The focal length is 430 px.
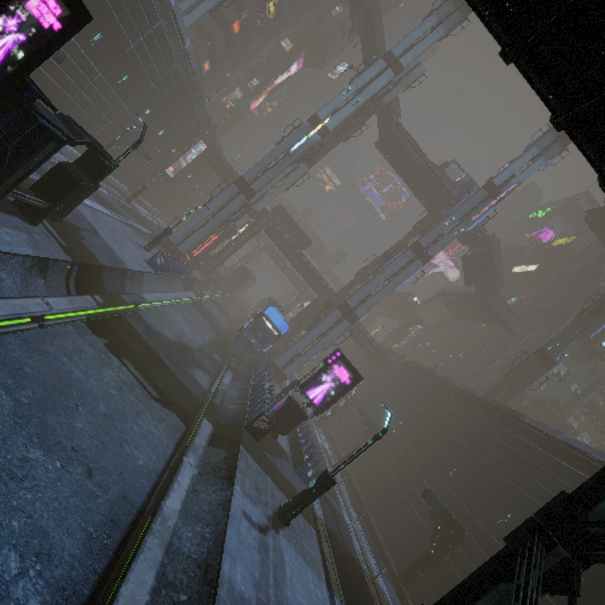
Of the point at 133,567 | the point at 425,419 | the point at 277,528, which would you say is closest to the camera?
the point at 133,567

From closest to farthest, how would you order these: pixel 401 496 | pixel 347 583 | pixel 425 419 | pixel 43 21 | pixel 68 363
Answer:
pixel 43 21 < pixel 68 363 < pixel 347 583 < pixel 401 496 < pixel 425 419

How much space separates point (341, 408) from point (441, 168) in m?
32.5

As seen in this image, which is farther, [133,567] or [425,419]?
[425,419]

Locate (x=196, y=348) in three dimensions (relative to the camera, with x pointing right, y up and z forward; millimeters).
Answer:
(-7224, -3148, 28270)

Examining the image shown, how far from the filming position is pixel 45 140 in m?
11.3

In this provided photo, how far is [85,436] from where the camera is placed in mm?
10818

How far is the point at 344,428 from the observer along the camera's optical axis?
170ft

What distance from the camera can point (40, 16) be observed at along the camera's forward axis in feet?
30.2

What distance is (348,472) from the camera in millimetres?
39703

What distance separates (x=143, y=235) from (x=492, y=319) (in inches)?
1856

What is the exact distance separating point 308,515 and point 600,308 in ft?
125

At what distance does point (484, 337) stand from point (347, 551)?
58.1 m

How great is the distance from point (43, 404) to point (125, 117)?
3584 centimetres

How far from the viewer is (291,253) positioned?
193 feet

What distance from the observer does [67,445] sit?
390 inches

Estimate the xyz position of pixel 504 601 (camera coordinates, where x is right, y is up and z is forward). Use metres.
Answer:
(3.25, -4.87, 7.02)

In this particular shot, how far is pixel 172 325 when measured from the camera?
88.8ft

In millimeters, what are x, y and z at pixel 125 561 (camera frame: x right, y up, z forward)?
(-3735, -5471, 8588)

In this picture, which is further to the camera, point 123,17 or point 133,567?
point 123,17

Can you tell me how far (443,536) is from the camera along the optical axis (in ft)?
83.2

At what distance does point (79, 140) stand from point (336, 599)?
57.5ft

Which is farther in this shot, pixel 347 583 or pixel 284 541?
pixel 347 583
